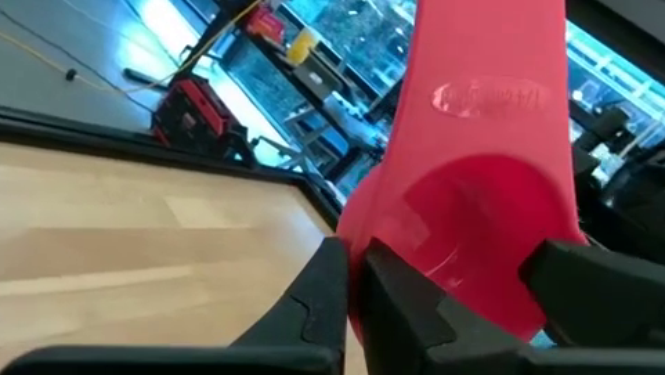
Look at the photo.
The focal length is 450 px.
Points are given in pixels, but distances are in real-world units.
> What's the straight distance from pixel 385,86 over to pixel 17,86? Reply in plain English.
Around 239.2 centimeters, point to point.
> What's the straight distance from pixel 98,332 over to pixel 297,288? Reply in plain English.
Around 29.5 centimeters, point to point.
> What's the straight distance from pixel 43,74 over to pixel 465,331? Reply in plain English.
Around 279.9 centimeters, point to point.
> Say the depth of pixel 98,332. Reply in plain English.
Estimated at 30.9 centimeters.
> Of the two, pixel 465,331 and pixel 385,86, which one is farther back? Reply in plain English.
That's pixel 385,86.
